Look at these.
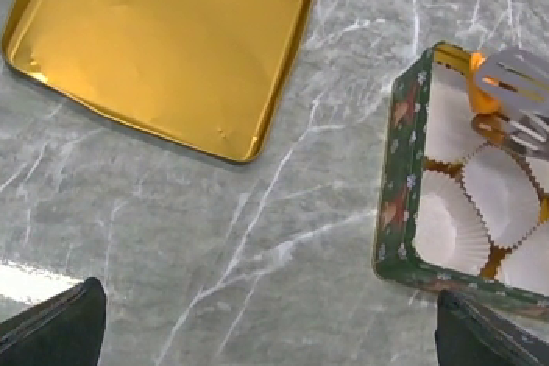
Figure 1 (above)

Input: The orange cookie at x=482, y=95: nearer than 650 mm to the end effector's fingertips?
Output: Yep
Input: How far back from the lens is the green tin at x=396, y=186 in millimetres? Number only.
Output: 425
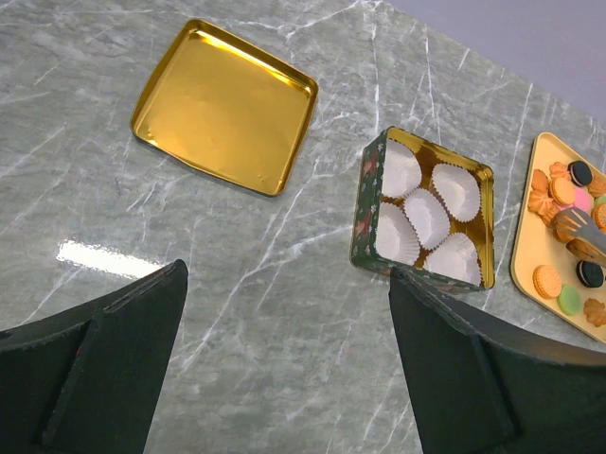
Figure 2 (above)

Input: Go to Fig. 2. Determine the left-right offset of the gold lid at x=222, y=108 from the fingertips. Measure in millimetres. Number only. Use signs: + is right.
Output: -89
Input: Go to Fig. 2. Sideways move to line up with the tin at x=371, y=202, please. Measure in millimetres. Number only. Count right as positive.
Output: 83
